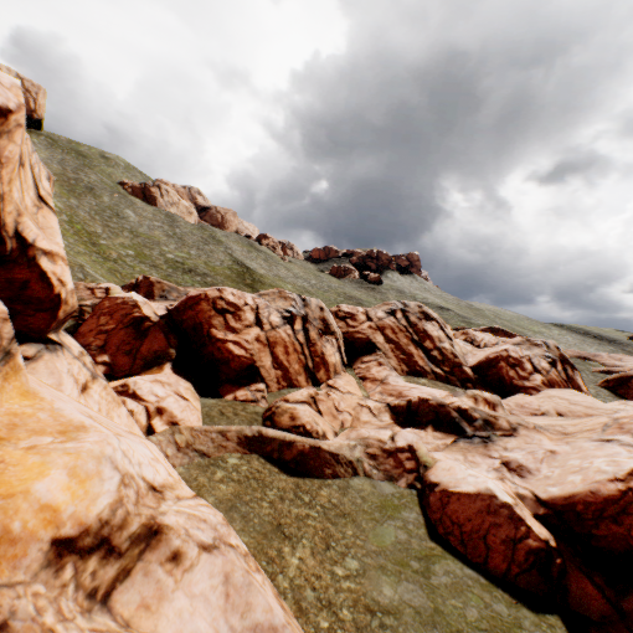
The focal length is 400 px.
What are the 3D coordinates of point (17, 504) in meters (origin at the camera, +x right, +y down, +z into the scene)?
(-5.47, 3.45, 7.43)

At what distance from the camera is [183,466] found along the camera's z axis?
19049 mm

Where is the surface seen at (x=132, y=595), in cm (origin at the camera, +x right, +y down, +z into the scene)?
(-357, 540, 788)

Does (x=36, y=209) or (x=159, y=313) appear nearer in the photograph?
(x=36, y=209)

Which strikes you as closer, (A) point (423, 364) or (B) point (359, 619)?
(B) point (359, 619)

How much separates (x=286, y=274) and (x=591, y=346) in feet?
198

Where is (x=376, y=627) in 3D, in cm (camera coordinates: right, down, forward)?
(197, 1010, 1319)

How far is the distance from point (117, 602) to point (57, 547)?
153cm

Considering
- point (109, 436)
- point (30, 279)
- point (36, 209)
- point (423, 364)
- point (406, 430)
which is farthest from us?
point (423, 364)

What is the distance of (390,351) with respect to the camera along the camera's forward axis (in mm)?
40317

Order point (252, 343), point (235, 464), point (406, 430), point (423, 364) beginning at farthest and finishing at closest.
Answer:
point (423, 364) > point (252, 343) > point (406, 430) > point (235, 464)

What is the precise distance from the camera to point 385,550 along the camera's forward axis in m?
16.5

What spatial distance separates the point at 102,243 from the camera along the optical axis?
5154 cm

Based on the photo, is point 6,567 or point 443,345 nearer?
point 6,567

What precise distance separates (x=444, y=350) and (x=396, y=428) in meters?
18.2

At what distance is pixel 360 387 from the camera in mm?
33942

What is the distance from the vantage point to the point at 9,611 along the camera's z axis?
6.15 metres

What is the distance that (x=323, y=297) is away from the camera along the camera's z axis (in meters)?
67.4

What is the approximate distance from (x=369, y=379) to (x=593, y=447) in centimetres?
1733

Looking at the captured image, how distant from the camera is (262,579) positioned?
34.5 feet

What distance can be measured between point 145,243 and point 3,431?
2179 inches

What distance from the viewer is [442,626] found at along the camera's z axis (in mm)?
13687

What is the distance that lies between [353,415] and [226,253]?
49630 millimetres
